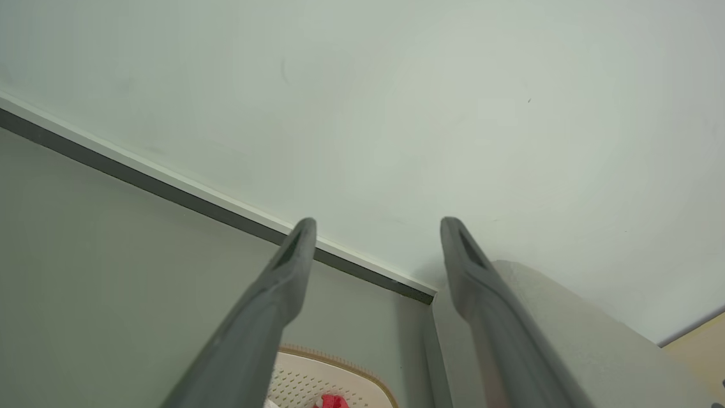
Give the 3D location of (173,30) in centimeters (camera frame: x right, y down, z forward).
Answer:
(-27.3, -25.1, 46.1)

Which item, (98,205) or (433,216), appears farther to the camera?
(433,216)

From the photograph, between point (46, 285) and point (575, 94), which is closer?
point (46, 285)

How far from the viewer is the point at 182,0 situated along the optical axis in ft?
1.448

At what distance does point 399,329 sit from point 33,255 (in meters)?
0.703

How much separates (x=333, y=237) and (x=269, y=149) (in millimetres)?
255

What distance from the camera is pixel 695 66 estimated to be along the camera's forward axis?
0.553 meters

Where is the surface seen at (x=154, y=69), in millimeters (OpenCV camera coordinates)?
(-317, -206, 486)

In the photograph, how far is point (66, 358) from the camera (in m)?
0.375

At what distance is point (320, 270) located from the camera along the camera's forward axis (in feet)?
2.459

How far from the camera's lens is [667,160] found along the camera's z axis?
69.1 centimetres

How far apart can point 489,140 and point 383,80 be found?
0.251 meters

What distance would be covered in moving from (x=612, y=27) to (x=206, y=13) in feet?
2.147

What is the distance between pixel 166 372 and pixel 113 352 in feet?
0.241

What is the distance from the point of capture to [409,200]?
690mm

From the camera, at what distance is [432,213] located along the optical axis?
2.368 ft

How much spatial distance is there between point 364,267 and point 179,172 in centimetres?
45.8

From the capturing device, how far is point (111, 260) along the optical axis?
1.599 ft

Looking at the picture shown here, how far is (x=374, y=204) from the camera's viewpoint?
2.249 ft

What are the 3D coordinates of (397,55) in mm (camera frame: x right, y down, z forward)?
(57, -242, 514)
